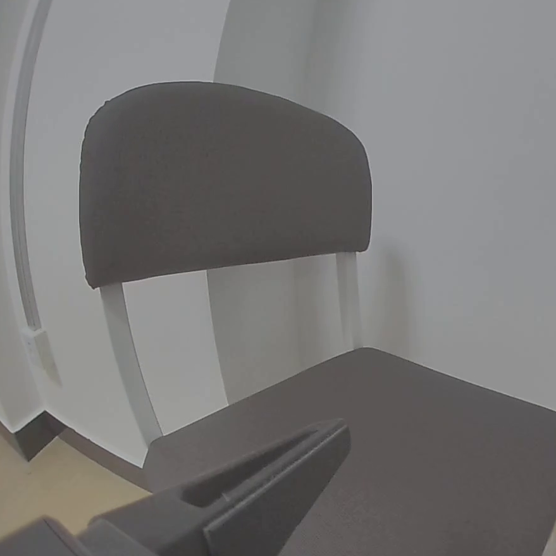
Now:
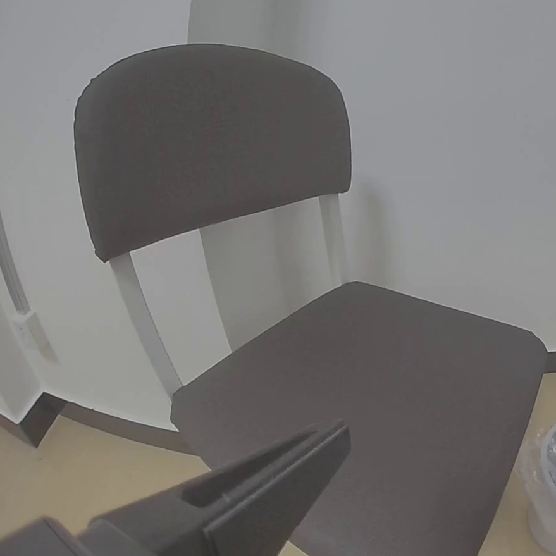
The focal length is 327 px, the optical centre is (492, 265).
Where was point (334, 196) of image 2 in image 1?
[352, 255]
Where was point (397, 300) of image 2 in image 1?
[410, 370]
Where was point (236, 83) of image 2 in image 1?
[253, 124]
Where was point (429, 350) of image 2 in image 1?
[439, 430]
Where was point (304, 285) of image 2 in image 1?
[318, 347]
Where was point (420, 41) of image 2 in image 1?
[447, 103]
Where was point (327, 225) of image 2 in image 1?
[343, 285]
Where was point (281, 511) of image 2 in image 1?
on the gripper
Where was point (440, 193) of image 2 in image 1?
[465, 259]
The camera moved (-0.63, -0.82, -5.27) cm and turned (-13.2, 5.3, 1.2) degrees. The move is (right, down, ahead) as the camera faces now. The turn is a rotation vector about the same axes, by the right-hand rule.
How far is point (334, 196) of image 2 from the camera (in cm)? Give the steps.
Match in image 1: (352, 255)
Lens distortion: too large to triangulate
Estimated depth ≈ 50.8 cm
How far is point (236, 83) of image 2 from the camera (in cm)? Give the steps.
Match in image 1: (253, 124)
Lens distortion: too large to triangulate
Estimated depth ≈ 28.6 cm
